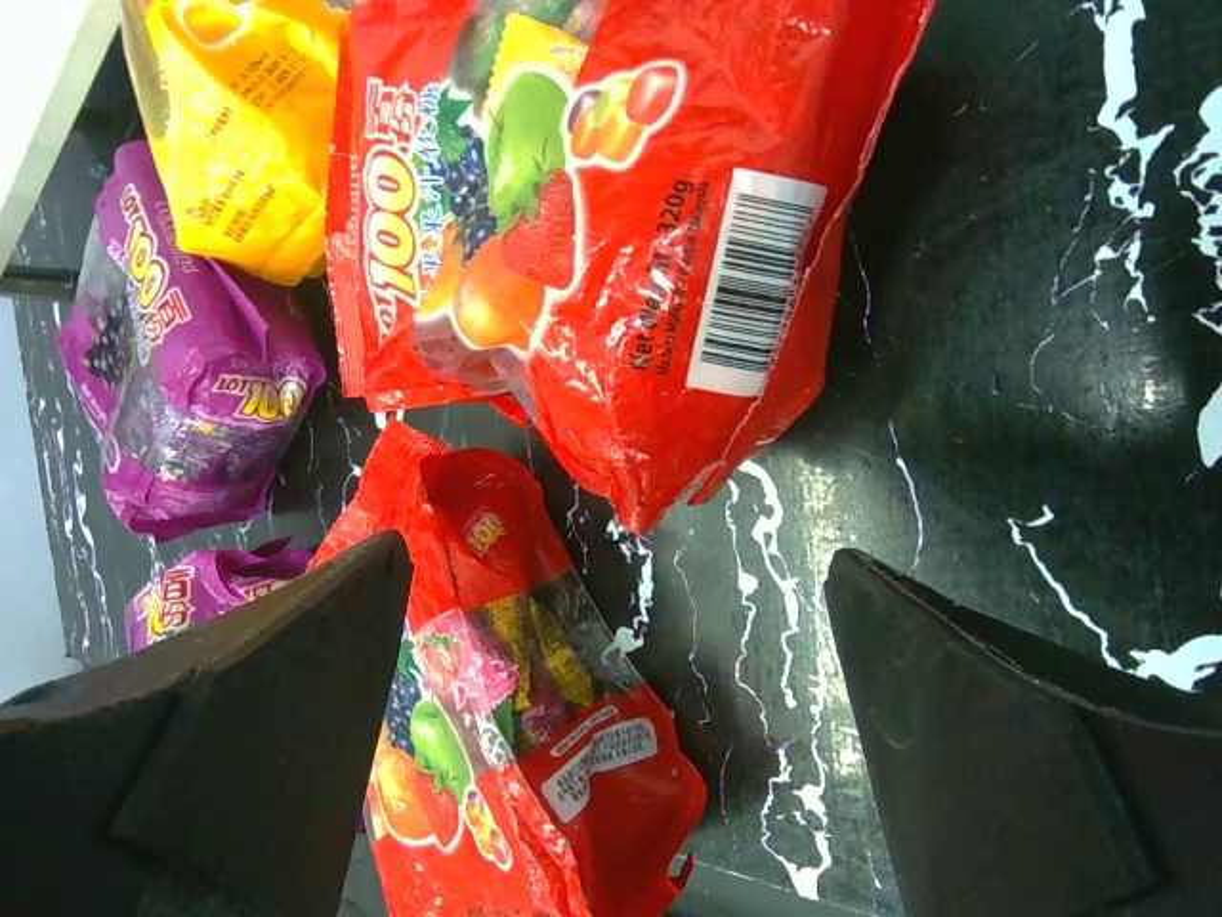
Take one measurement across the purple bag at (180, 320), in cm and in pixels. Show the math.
Real size ≈ 18.7 cm
Endpoints: (125, 145), (243, 518)
Apparent size = sqrt((243 - 125)^2 + (518 - 145)^2) = 391 px
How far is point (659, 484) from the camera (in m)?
0.179
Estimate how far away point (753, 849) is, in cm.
24.6
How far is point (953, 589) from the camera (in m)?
0.198
